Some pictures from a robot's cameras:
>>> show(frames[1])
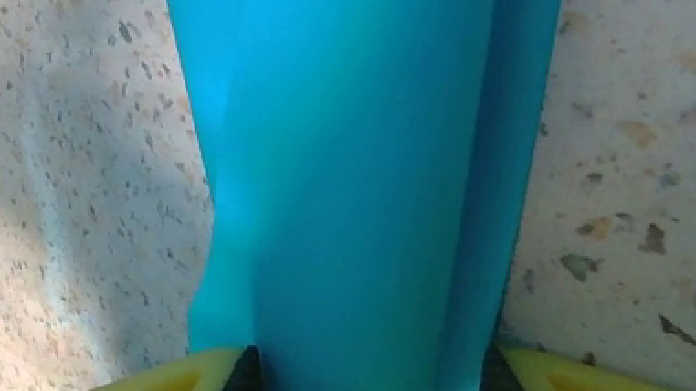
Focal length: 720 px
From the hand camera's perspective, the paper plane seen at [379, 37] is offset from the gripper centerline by 5 cm up.
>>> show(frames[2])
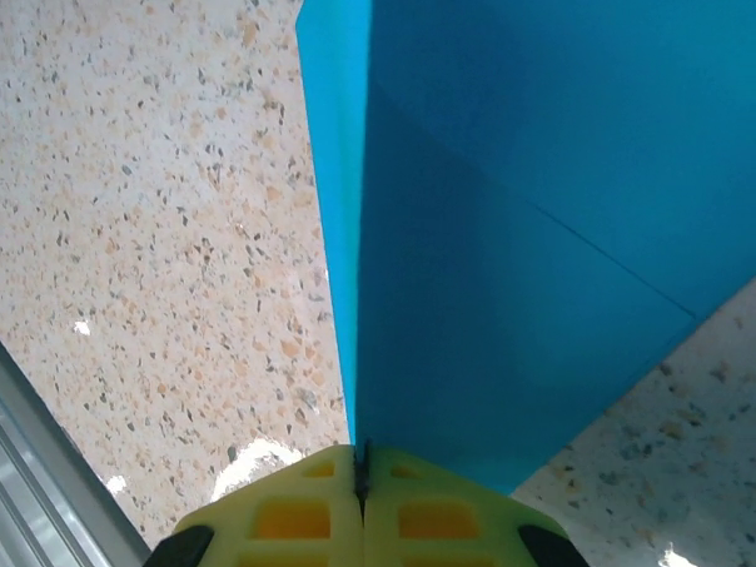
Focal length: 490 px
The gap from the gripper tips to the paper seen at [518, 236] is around 5 cm.
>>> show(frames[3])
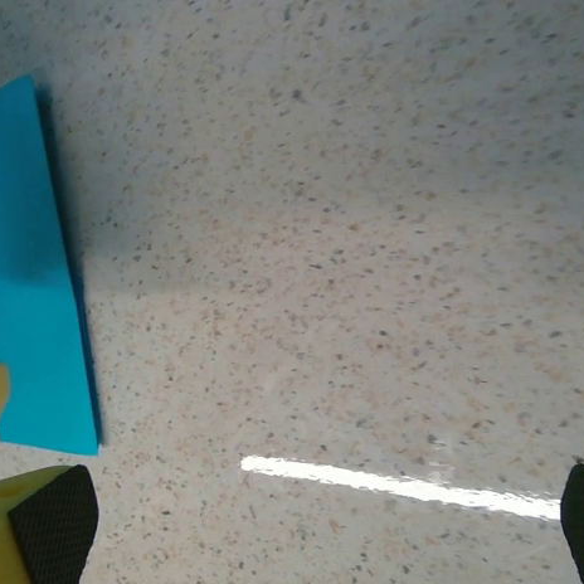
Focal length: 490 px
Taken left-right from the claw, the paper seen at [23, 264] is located 17 cm to the left.
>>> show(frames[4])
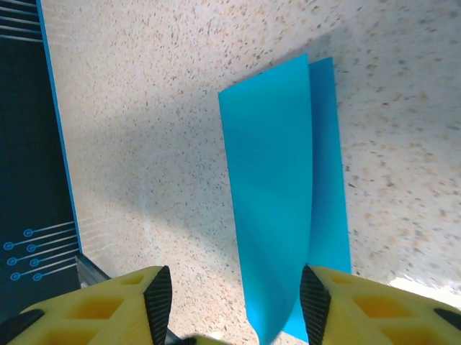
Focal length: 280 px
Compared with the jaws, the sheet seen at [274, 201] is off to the right.
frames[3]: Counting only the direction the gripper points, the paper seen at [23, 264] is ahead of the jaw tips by 19 cm.
